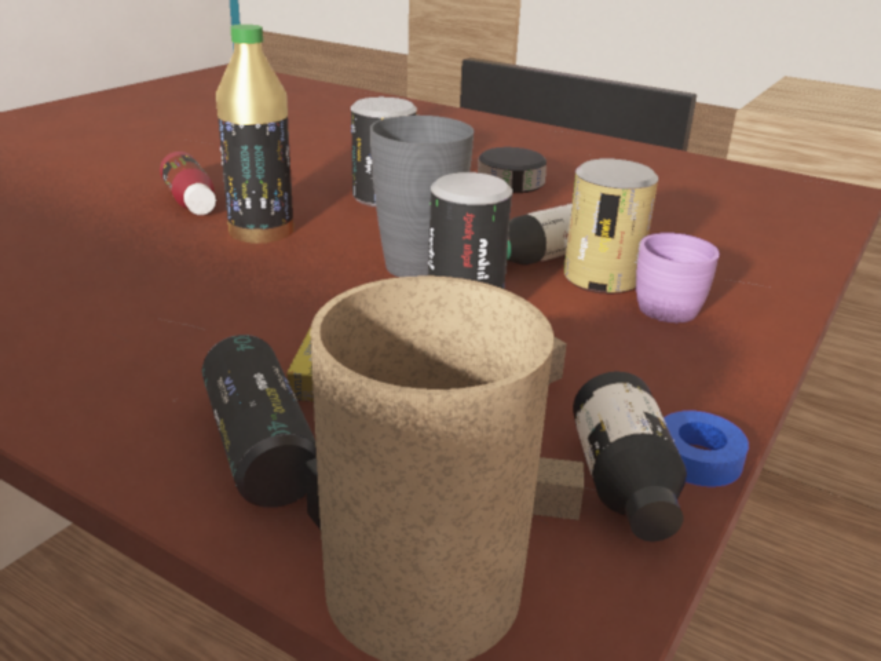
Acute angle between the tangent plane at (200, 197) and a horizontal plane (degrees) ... 89
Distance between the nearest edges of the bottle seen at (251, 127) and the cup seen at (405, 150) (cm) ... 11
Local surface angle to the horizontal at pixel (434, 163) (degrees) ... 88
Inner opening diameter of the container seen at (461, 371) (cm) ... 10
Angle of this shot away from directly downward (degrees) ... 61
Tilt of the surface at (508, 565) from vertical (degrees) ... 1
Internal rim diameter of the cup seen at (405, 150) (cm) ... 9
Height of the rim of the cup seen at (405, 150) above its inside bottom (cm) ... 13
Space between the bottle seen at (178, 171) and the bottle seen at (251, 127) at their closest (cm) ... 3
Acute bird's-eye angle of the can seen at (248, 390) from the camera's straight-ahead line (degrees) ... 24
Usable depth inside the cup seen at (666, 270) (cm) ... 5
